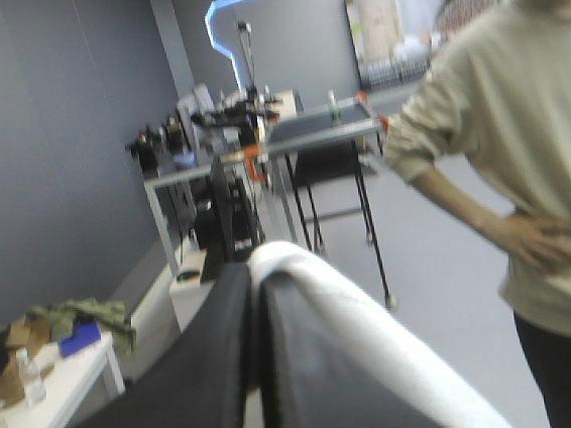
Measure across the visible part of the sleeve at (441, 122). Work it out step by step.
Actual size ≈ 27.6 cm
Opposite edges: (401, 176), (473, 80)
Apparent size = √((473 − 401)² + (176 − 80)²) = 120 px
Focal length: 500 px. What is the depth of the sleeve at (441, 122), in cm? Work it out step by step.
Depth = focal length × actual size ÷ apparent size = 500 × 27.6 ÷ 120 = 115.0 cm
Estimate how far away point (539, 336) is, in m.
1.15
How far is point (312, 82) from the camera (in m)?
6.25
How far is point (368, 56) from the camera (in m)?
6.01
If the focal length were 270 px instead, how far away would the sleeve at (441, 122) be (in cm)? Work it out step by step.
Depth = focal length × actual size ÷ apparent size = 270 × 27.6 ÷ 120 = 62.1 cm
